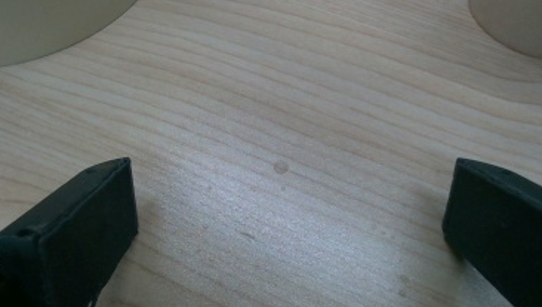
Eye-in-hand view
Query: In this photo, does point (242, 172) lie less than 30cm from the point the shot was taken from?
Result: Yes
Query: camera to point (510, 162) distance pls
Answer in centimetres.
Result: 11
Query: Okay, how far behind point (384, 227) does point (390, 30) sit? Answer in centimetres.
Result: 4
Query: Who's farther from the camera here, point (46, 77) or point (117, 279)?
Result: point (46, 77)
Query: Can you tell how far point (310, 209) is from the camera? Answer in centimetres.
Result: 10
Query: how far point (242, 172) from point (46, 77)
Answer in centimetres.
Result: 9
Query: Point (117, 279) is how far from point (510, 162)? Answer in centimetres.
Result: 13
